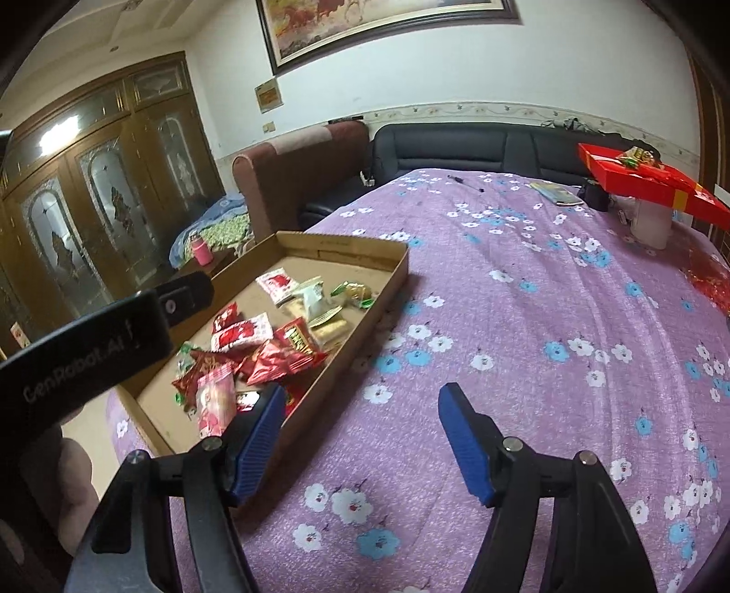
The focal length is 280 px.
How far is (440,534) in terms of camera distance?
0.392 ft

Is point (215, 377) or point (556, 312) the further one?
point (556, 312)

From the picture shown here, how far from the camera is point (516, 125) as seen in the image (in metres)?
1.092

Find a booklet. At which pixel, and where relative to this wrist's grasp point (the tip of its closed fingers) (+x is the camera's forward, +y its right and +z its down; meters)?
(554, 194), offset (0.310, 0.400, -0.285)

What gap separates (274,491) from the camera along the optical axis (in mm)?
157

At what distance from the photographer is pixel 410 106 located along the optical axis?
1.431 meters

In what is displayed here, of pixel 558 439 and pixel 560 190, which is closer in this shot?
pixel 558 439

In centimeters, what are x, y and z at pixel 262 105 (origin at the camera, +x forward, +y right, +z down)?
(192.9, -89.7, -191.6)

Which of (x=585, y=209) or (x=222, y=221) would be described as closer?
(x=585, y=209)

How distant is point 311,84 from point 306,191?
1128 mm

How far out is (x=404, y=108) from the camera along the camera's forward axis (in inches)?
57.49

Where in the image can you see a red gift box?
(648, 183)

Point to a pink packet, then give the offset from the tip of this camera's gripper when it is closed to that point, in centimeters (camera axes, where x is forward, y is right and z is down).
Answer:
(215, 402), offset (4.4, -10.4, 2.6)

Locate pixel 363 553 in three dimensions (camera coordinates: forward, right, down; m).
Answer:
(0.118, 0.002, 0.137)

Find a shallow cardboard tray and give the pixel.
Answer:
(393, 274)

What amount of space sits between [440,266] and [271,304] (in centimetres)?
20.4

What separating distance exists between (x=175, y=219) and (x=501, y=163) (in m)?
3.089

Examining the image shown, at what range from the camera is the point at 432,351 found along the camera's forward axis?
0.230m

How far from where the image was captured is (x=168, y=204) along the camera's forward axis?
92.91 inches

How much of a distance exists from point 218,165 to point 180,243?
1.329 m

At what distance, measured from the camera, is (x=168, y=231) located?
2457 mm
